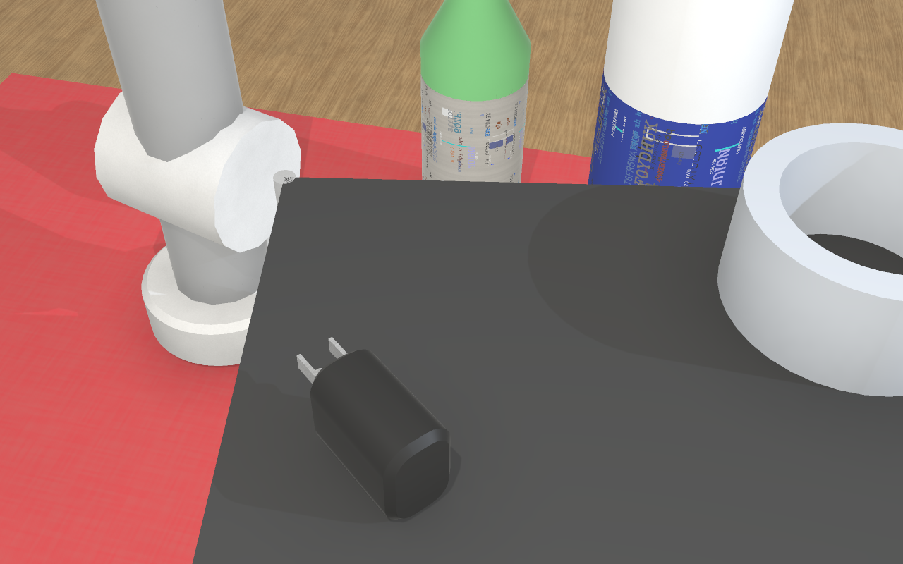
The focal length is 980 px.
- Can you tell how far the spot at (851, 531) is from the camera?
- 0.316 m
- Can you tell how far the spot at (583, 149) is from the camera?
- 1.998 m
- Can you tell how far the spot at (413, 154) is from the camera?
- 0.735 m
